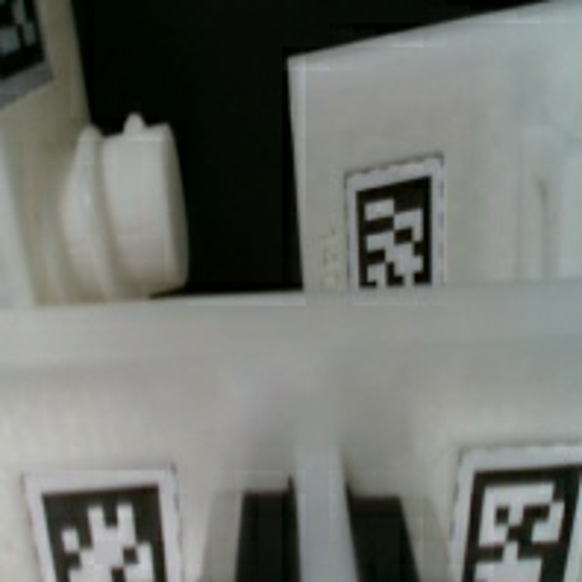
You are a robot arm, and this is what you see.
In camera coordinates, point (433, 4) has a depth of 0.12m.
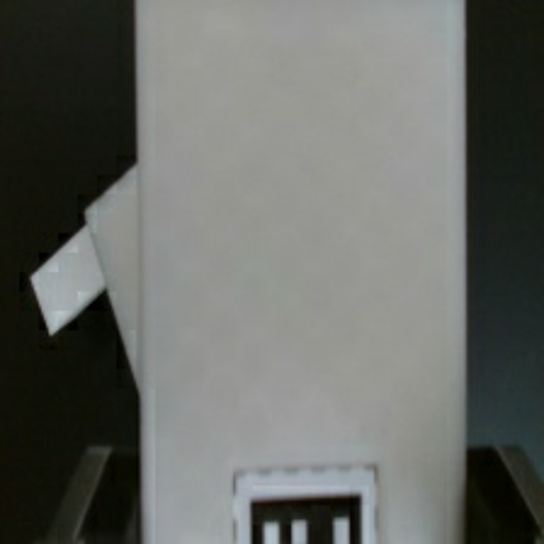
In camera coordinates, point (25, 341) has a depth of 0.23m.
